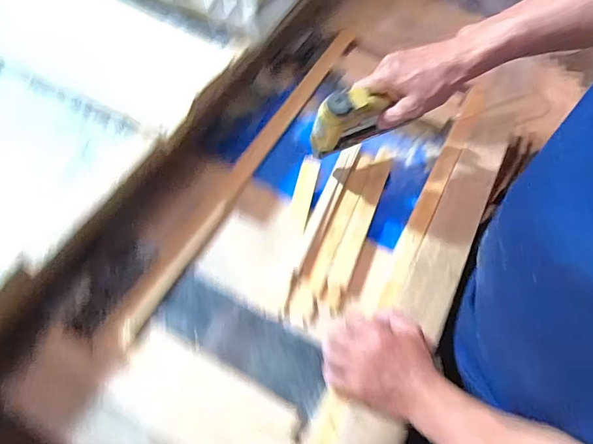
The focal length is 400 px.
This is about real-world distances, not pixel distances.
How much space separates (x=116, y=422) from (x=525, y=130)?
91.9cm

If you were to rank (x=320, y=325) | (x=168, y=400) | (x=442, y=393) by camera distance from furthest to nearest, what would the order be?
(x=320, y=325)
(x=168, y=400)
(x=442, y=393)

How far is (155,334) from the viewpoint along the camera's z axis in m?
0.49

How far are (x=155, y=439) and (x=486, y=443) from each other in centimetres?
33.6

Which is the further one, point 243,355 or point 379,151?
point 379,151

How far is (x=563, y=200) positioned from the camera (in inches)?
10.78

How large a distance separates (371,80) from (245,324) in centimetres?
33.9

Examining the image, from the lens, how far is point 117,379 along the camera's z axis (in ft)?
1.51

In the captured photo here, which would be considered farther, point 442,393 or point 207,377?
point 207,377

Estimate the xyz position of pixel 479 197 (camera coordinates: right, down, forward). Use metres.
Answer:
(0.282, -0.038, 0.616)

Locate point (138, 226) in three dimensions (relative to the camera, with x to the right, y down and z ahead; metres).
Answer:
(-0.226, 0.007, 0.571)

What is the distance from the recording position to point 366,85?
1.544 ft

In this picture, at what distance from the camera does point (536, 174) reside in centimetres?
32.1

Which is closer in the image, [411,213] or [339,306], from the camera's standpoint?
[339,306]

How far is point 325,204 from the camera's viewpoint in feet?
1.95

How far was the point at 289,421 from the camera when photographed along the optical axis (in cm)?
46.5

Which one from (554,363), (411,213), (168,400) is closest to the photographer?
(554,363)

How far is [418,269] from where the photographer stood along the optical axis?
0.56 metres

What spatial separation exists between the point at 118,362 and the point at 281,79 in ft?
1.74

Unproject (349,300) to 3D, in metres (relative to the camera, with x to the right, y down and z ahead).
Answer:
(0.072, 0.105, 0.538)

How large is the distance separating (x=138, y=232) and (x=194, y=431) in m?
0.27

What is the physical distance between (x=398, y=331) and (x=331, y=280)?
4.34 inches

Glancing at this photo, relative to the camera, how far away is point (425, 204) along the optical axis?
0.61 meters
